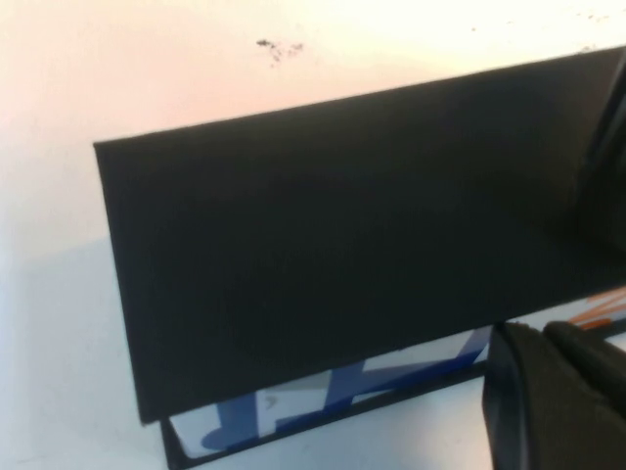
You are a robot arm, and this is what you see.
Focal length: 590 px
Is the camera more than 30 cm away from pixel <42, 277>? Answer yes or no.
no
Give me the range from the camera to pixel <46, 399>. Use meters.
0.131 m
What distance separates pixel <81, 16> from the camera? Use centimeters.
19.7 cm
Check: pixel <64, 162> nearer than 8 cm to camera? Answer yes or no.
no
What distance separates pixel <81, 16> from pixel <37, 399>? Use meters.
0.128 m
